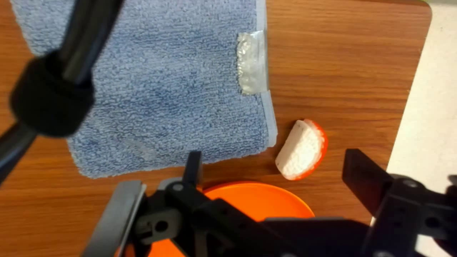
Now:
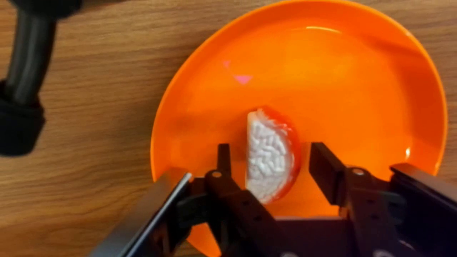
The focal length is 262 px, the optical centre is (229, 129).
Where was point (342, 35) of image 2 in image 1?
[267, 189]
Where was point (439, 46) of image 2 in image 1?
[321, 194]
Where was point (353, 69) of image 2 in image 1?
[272, 205]
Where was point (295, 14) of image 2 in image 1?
[240, 182]
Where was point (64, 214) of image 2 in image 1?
out of view
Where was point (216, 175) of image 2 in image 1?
on the gripper
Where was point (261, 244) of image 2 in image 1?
on the gripper
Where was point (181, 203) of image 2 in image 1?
on the gripper
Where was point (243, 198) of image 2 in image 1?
on the gripper
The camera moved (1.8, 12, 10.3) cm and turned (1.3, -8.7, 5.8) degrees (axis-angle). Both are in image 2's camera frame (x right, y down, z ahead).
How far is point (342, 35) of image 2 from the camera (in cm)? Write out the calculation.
Same point in image 1: (267, 189)
Lens distortion: small
With the camera's turn undone = (267, 189) rotated by (-1.3, 8.7, -5.8) degrees = (316, 191)
Parallax in y = 191 - 35 = 156 px
Pixels from centre = 191 - 129 = 62 px
Depth = (focal length · move down - pixels from centre · move ahead) / parallax = (262 · 12 - 62 · 10.3) / 156 = (3144 - 638.6) / 156 = 2505.4 / 156 = 16.1 cm
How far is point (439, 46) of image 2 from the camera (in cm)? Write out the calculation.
Same point in image 1: (321, 194)
Lens distortion: small
With the camera's turn undone = (321, 194) rotated by (-1.3, 8.7, -5.8) degrees = (376, 193)
Parallax in y = 193 - 46 = 147 px
Pixels from centre = 193 - 129 = 64 px
Depth = (focal length · move down - pixels from centre · move ahead) / parallax = (262 · 12 - 64 · 10.3) / 147 = (3144 - 659.2) / 147 = 2484.8 / 147 = 16.9 cm
